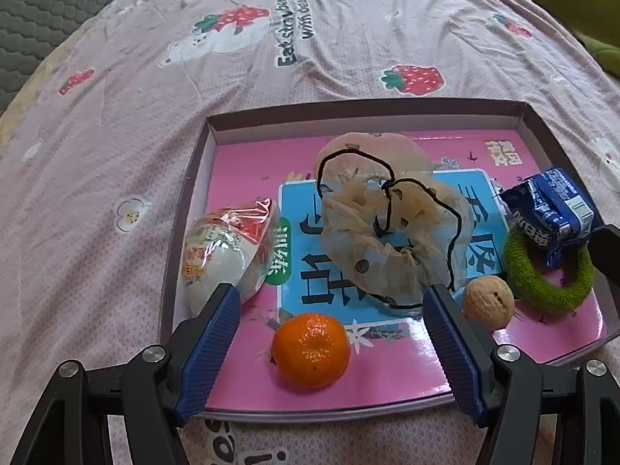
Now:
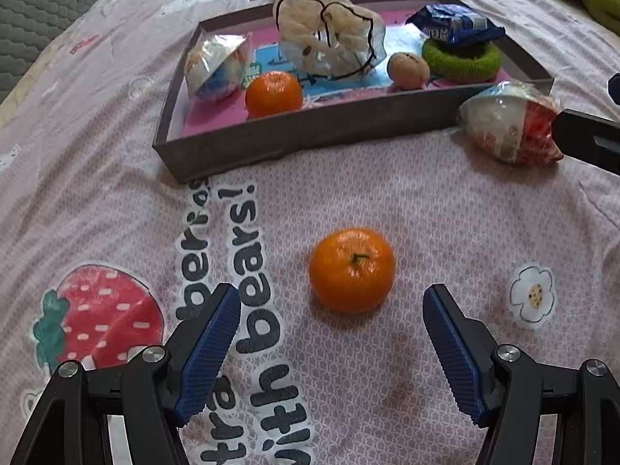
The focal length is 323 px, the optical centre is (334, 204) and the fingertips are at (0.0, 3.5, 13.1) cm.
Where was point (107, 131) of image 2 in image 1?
[92, 286]
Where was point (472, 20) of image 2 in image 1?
[580, 221]
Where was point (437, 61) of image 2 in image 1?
[525, 283]
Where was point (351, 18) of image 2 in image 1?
[430, 205]
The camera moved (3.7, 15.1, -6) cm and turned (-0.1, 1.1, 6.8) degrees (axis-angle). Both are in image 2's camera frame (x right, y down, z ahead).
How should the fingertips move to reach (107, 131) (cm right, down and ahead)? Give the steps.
Match in image 1: (92, 286)
Lens distortion: too large to triangulate
Depth ≈ 24.0 cm
Right of the camera ≈ -21.2 cm
Down from the camera ≈ -6.8 cm
Offset = (right, down, depth) − fingertips = (-21.2, -6.8, 24.0) − (0.0, 3.5, 13.1) = (-21.2, -10.3, 10.9) cm
Between the fingers? no
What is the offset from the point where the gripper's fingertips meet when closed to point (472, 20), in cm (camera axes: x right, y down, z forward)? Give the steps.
Match in image 1: (580, 221)
Lens distortion: too large to triangulate
Depth ≈ 22.6 cm
Right of the camera ≈ 11.8 cm
Down from the camera ≈ -15.9 cm
Offset = (right, down, depth) − fingertips = (11.8, -15.9, 22.6) − (0.0, 3.5, 13.1) = (11.8, -19.4, 9.5) cm
Between the fingers? no
